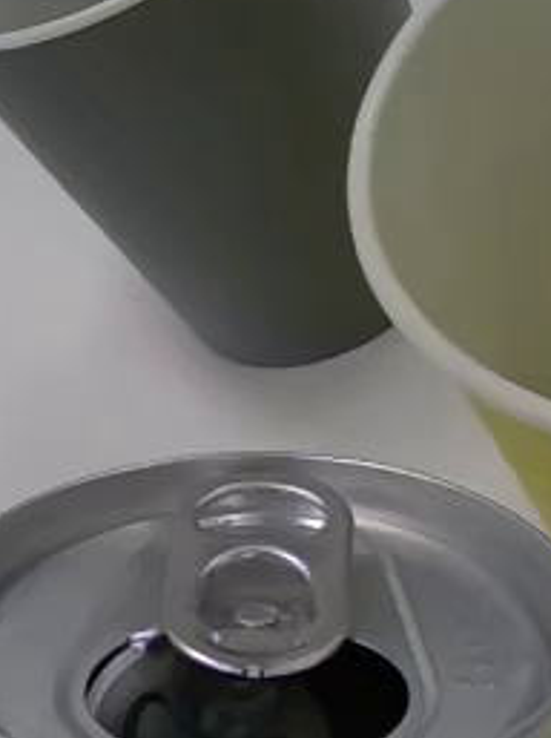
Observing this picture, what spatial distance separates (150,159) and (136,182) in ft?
0.055

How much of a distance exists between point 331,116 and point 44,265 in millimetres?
286

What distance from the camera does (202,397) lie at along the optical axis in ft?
1.904

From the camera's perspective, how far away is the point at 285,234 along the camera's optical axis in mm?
494

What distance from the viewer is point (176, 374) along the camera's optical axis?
59.8cm

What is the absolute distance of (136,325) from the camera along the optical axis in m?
0.631

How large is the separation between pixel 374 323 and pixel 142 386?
132mm

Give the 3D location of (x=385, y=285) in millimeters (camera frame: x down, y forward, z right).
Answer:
(-19, 273, 26)

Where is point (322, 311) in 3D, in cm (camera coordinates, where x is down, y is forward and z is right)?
(-2.5, 53.4, 2.2)

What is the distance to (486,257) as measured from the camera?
35.8cm

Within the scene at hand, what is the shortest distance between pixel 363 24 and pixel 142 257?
0.143m

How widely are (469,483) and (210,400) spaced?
150mm

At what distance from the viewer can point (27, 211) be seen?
0.736 m

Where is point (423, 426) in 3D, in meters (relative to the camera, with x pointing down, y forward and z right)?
(0.027, 0.517, 0.067)

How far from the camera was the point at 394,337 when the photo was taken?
55.5cm

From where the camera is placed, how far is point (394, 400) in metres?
0.532

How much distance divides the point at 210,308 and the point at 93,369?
110 mm

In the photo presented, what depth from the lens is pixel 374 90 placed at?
0.319 metres
